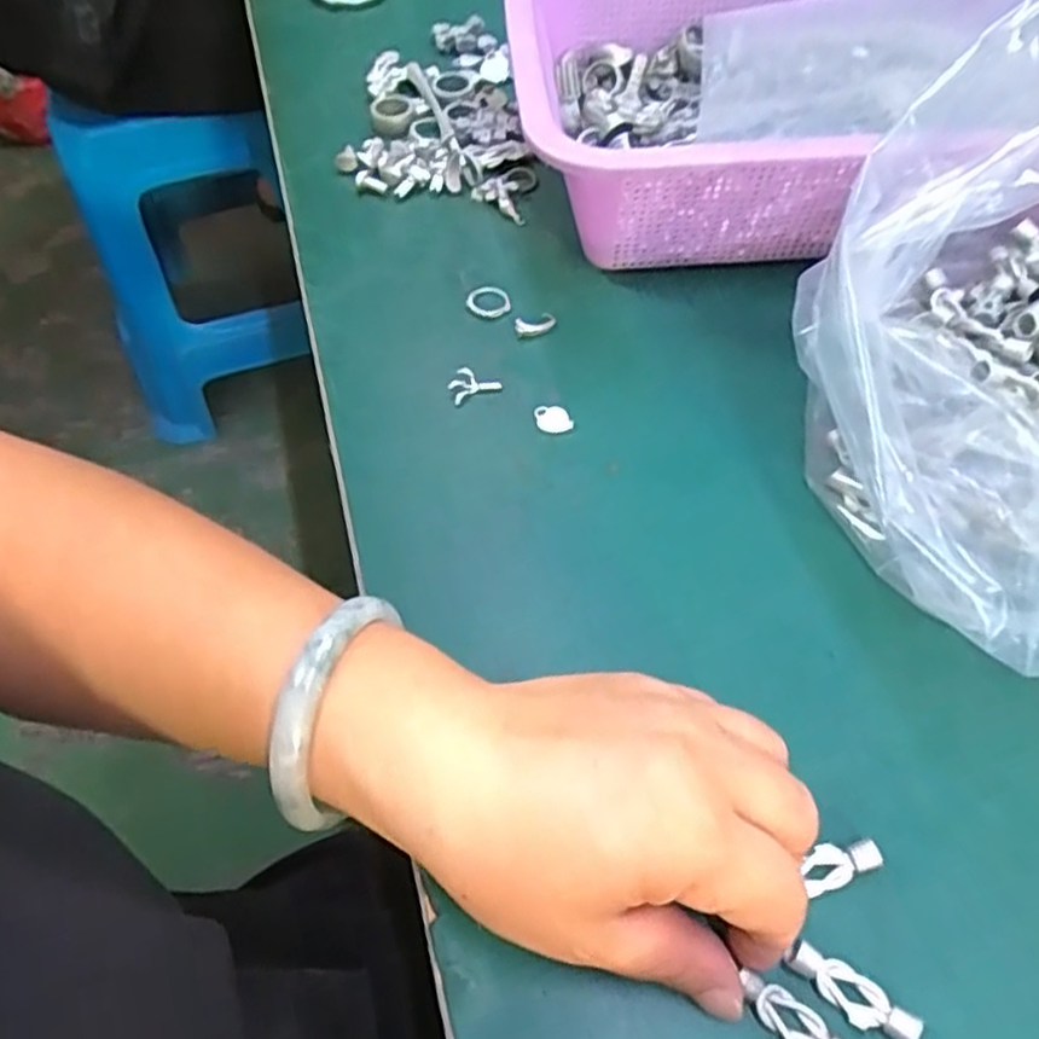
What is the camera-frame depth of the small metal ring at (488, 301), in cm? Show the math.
Edges: (464, 303), (510, 303)
Real size parallel to the image plane ≈ 2.2 cm
Size in the image = 510 - 464 = 46 px
Focal length ≈ 830 px
Depth = focal length · real size / size in the image = 830 · 2.2 / 46 = 39.7 cm
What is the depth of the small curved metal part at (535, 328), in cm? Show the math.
Edges: (513, 327), (556, 323)
Real size parallel to the image plane ≈ 2.0 cm
Size in the image = √((556 - 513)² + (327 - 323)²) = 43 px
Depth = focal length · real size / size in the image = 830 · 2.0 / 43 = 38.6 cm
